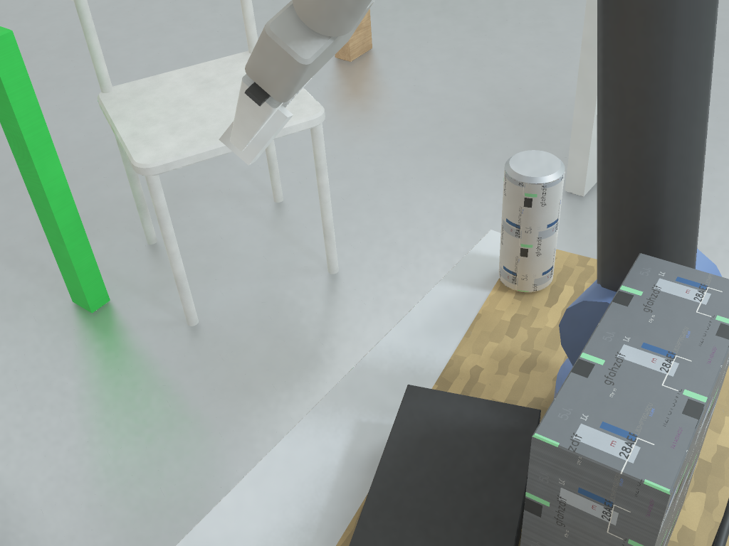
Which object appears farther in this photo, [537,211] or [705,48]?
[537,211]

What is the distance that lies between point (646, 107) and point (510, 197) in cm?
26.1

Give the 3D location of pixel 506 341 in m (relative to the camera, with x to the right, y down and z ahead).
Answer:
(0.130, 0.063, 0.727)

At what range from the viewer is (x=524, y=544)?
438 millimetres

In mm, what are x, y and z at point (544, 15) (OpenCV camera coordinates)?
(730, -1048, 3228)

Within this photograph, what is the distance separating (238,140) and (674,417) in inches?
20.20

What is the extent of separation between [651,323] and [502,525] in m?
0.181

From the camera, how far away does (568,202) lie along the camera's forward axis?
2.221 meters

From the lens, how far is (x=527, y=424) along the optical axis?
1.935ft

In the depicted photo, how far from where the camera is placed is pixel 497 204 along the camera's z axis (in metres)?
2.238

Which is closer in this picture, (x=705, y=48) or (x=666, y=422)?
(x=666, y=422)

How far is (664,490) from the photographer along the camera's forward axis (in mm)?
352

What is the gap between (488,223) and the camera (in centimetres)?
217.2

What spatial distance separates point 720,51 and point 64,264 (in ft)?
7.746

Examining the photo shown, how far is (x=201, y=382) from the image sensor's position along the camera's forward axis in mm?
1787

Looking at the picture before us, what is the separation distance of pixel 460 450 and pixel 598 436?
0.210 m

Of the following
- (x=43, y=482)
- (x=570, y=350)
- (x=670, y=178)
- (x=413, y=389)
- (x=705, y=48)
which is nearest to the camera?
(x=705, y=48)

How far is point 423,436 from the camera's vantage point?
1.926 feet

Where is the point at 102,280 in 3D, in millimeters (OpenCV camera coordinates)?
(-652, 19, 1977)

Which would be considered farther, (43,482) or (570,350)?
(43,482)

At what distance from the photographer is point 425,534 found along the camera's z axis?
1.722 ft

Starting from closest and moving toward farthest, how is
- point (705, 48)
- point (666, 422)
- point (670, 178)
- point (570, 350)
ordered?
point (666, 422), point (705, 48), point (670, 178), point (570, 350)

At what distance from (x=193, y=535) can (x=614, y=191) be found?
15.36 inches
